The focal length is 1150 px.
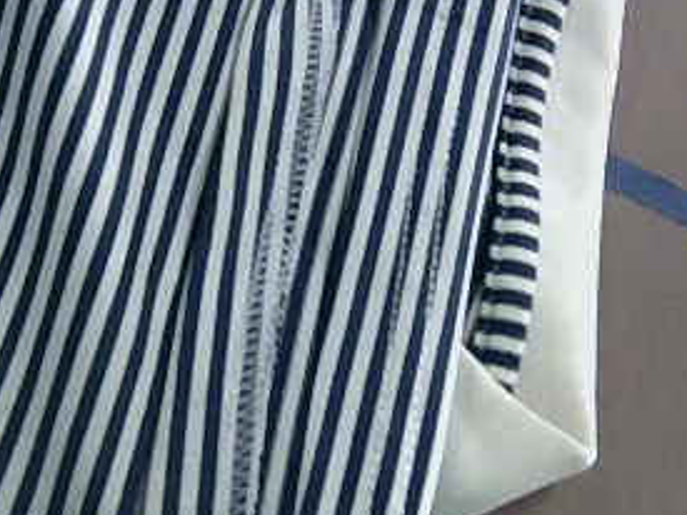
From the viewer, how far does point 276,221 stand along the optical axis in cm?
23.0

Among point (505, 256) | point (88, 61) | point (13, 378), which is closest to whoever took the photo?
point (13, 378)

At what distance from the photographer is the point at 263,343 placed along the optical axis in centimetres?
21.9

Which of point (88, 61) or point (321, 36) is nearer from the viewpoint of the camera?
point (88, 61)

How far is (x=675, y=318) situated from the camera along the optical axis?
276mm

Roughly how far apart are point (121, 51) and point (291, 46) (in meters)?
0.04

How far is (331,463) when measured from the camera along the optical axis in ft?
0.70

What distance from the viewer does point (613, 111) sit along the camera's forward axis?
29.4cm

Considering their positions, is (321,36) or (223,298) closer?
(223,298)

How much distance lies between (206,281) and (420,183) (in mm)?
50

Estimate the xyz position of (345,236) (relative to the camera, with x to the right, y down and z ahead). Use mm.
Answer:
(0, -4, 231)

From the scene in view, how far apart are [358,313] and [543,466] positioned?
0.160 feet

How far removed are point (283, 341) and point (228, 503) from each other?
1.30 inches

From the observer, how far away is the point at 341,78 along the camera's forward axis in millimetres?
247

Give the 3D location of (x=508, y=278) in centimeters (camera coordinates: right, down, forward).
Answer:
(3.5, 0.5, 24.8)

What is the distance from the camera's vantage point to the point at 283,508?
20.8 cm

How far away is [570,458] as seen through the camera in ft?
0.77

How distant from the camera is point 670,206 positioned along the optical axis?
0.29 meters

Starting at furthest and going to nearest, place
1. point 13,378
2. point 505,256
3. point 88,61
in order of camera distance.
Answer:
point 505,256 → point 88,61 → point 13,378

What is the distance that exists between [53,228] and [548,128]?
11.9 centimetres

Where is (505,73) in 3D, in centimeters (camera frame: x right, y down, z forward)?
(3.6, -4.1, 26.0)

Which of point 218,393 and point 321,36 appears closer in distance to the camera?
point 218,393

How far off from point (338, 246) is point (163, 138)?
42mm
